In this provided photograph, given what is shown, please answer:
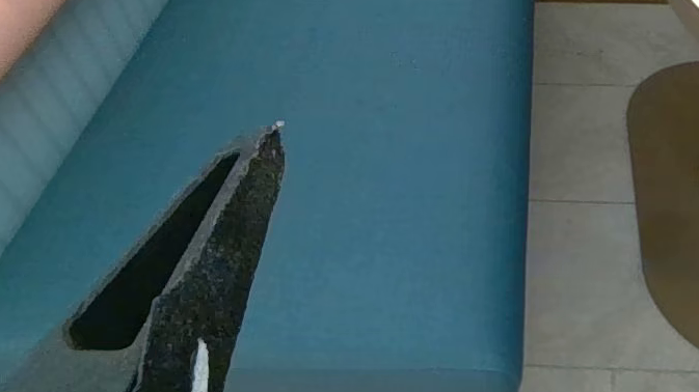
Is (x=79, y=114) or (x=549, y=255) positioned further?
(x=549, y=255)

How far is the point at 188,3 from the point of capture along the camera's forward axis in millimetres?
971

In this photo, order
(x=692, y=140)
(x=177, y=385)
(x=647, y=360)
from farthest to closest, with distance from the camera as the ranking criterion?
(x=692, y=140), (x=647, y=360), (x=177, y=385)

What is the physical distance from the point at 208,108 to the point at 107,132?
116mm

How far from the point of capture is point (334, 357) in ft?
1.86

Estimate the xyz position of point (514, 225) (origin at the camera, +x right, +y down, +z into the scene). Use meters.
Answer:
(0.161, 0.029, 0.644)

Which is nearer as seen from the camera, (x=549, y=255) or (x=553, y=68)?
(x=549, y=255)

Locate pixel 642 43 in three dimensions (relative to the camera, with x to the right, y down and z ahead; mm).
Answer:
(625, -327, 1360)

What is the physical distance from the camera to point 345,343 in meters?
0.57

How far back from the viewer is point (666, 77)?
1.28 m

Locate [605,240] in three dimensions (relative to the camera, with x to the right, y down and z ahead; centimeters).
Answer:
(42.7, 7.4, 108.0)

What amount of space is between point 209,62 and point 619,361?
698mm

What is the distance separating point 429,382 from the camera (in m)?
0.56

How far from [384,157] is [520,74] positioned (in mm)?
207

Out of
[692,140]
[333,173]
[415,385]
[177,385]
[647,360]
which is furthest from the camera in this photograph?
[692,140]

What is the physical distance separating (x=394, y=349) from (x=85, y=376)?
1.616 ft

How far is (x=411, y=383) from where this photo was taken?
56.7 centimetres

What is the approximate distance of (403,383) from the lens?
22.41 inches

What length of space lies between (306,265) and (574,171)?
2.356ft

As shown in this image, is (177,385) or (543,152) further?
(543,152)

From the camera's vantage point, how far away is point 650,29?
1381mm

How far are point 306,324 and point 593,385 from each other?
0.54 m

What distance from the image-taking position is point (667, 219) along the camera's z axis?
3.526 feet
